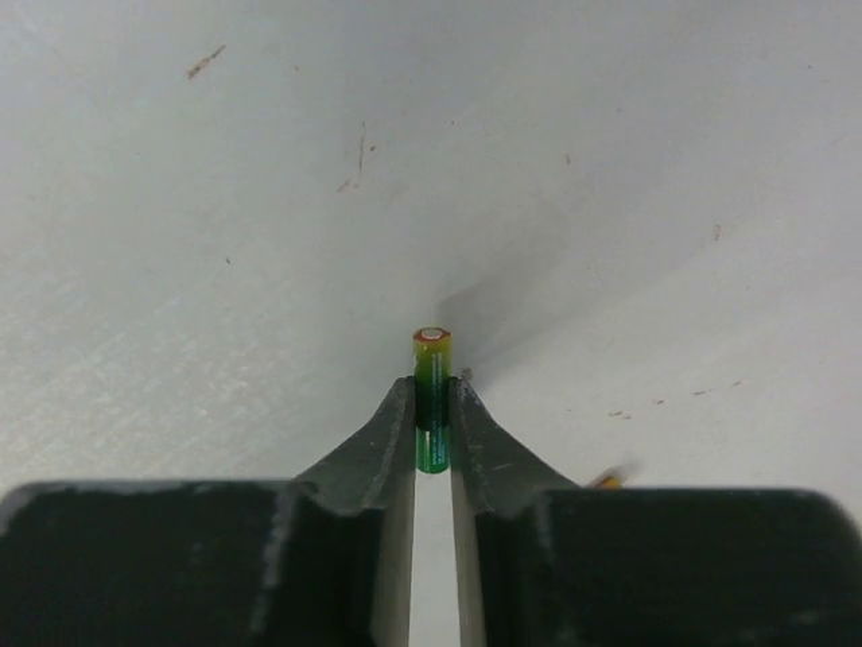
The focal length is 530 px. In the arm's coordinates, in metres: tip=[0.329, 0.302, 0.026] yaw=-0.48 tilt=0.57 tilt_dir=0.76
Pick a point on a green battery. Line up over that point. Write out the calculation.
Green battery: pixel (433, 343)
Where the gripper would land: (432, 386)
Error right in the image: about -0.001 m
Error up in the image: about 0.014 m
Image right, in the arm's axes = (cos(yaw), sin(yaw)) = (cos(-0.48), sin(-0.48)) = (0.887, -0.462)
Image up, in the arm's axes = (-sin(yaw), cos(yaw)) = (0.462, 0.887)
Move = error right * image right + error up * image up = -0.001 * (0.887, -0.462) + 0.014 * (0.462, 0.887) = (0.006, 0.013) m
Goal = tip + move = (0.329, 0.302) + (0.006, 0.013) = (0.335, 0.315) m
Length of the move = sqrt(0.006^2 + 0.013^2) = 0.014 m
Already lined up (within 0.02 m)? 0.014 < 0.02, so yes
